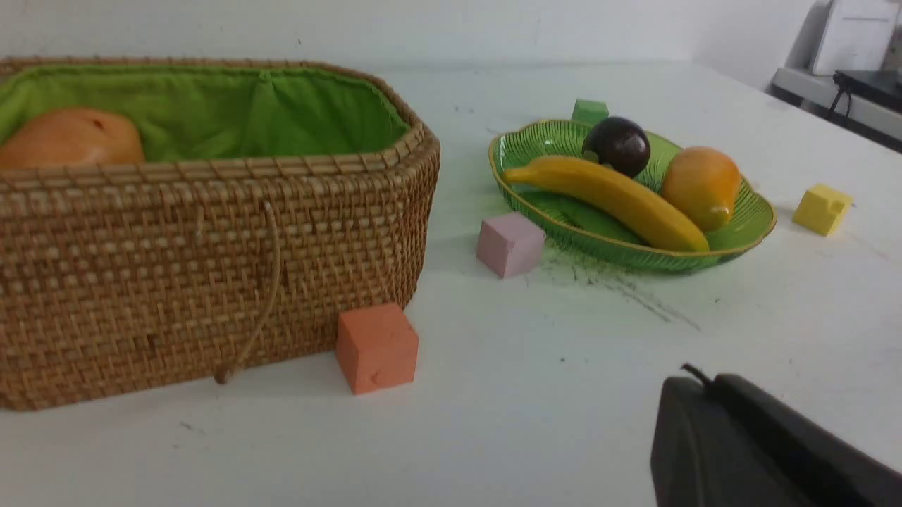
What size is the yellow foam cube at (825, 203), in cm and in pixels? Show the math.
True size ~ 4.4 cm
Edge pixels: (813, 230), (833, 189)
Size in pixels = sqrt((833 - 813)**2 + (230 - 189)**2) = 46 px
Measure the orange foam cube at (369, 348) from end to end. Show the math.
True size ~ 4.8 cm
Edge pixels: (337, 356), (418, 337)
Size in pixels = sqrt((418 - 337)**2 + (356 - 337)**2) = 83 px
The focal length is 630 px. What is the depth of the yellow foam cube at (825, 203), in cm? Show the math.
Distance = focal length * true size / size in pixels = 630 * 4.4 / 46 = 60.3 cm
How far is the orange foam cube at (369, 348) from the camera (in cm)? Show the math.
Distance = focal length * true size / size in pixels = 630 * 4.8 / 83 = 36.4 cm
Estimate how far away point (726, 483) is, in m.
0.08
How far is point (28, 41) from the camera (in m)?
0.62
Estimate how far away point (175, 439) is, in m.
0.31
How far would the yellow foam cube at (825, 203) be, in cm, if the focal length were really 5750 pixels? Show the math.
Distance = focal length * true size / size in pixels = 5750 * 4.4 / 46 = 550.0 cm
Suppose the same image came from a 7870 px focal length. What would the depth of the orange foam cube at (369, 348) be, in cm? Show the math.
Distance = focal length * true size / size in pixels = 7870 * 4.8 / 83 = 455.1 cm
